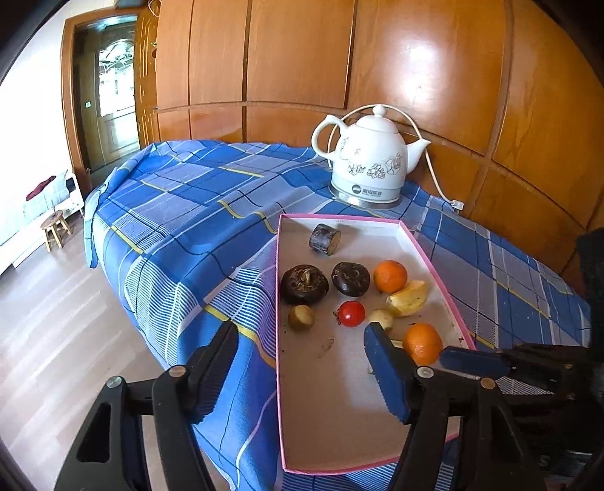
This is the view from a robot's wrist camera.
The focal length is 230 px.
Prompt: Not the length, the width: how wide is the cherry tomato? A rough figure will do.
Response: Approximately 27 mm.

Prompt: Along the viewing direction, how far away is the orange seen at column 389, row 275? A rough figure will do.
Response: Approximately 236 mm.

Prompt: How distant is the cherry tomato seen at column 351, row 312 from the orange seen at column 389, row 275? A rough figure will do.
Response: My estimate is 65 mm.

